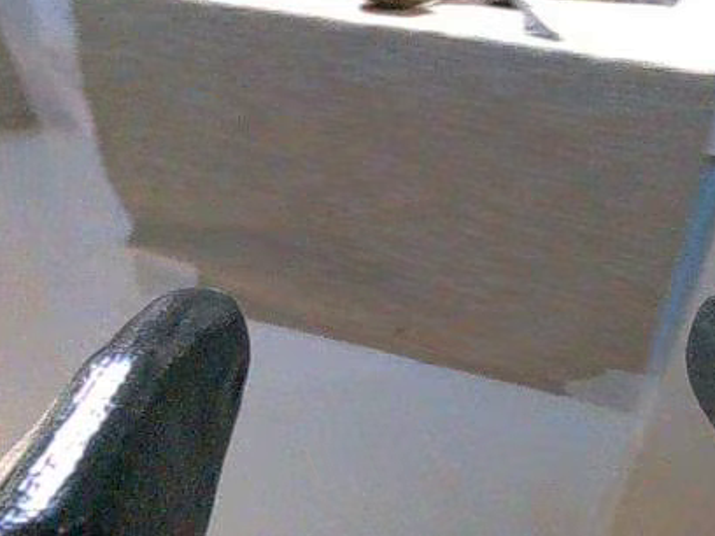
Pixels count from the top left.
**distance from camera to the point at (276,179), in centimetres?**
About 37 centimetres from the camera.

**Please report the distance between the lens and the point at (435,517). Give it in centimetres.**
I'd estimate 46 centimetres.

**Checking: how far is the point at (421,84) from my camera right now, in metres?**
I'd estimate 0.32 metres.

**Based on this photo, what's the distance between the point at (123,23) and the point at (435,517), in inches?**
~14 inches

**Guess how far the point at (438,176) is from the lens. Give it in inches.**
Depth: 13 inches.

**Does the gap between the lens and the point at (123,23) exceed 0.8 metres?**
No

